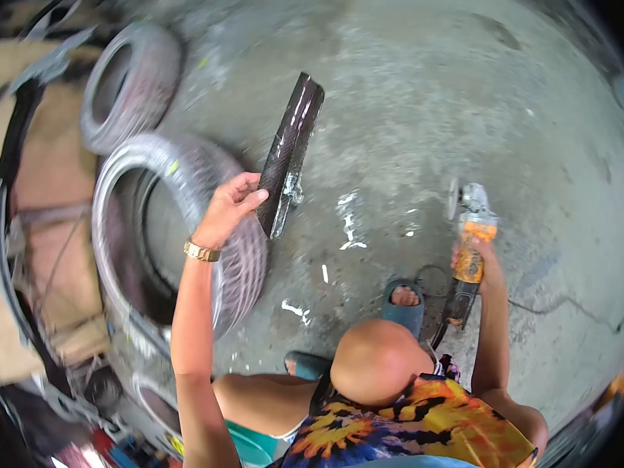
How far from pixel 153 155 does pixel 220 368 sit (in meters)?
0.859

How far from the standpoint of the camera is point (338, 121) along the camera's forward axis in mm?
574

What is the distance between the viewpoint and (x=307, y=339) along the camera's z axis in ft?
2.347

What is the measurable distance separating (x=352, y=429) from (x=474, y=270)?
318 mm

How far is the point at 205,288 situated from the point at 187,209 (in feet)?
0.698

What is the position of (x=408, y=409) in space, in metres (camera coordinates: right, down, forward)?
(0.126, 0.219, 0.222)

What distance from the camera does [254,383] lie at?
0.433 meters

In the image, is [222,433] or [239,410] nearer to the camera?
[222,433]

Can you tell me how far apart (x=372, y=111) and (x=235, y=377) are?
71.0 cm

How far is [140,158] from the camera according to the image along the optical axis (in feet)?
1.595

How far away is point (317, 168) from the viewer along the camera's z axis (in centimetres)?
61.5

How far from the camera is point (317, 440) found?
0.206 m

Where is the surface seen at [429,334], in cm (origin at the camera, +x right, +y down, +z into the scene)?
(35.3, 29.7, 60.8)

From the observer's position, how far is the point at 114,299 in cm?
61.7

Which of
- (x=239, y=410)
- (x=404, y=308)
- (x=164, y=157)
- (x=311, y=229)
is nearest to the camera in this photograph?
(x=239, y=410)

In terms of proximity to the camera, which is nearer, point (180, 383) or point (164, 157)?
point (180, 383)

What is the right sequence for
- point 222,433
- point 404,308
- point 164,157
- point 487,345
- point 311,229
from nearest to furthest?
1. point 222,433
2. point 487,345
3. point 164,157
4. point 404,308
5. point 311,229

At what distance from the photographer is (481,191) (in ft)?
1.101

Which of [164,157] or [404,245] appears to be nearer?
[164,157]

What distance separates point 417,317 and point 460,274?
251 millimetres

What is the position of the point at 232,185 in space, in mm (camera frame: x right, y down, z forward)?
(-117, -71, 335)

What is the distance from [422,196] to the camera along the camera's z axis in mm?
570

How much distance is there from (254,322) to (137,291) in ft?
1.730
